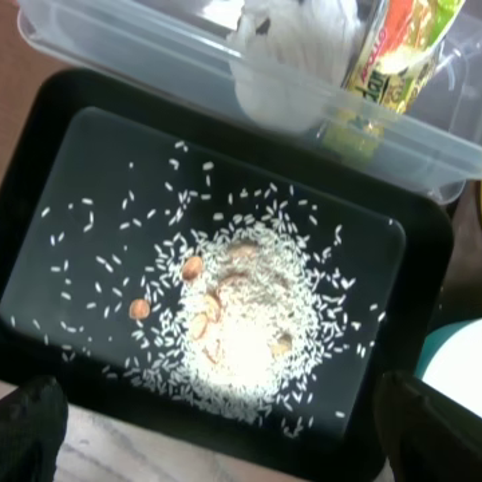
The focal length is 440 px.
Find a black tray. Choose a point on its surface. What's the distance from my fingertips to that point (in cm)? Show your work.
Where the fingertips would meet: pixel (211, 396), depth ≈ 9.5 cm
Black tray: pixel (101, 126), depth ≈ 29.3 cm
Ahead = object depth − fingertip depth = 29.3 − 9.5 = 19.8 cm
Right of the fingertips ≈ -7.7 cm
Down from the fingertips ≈ -11.2 cm
Straight-line distance = √(ahead² + right² + down²) = √(19.8² + (-7.7)² + (-11.2)²) = 24.0 cm
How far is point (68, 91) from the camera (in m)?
0.27
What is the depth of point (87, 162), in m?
0.29
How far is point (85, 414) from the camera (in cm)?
28.6
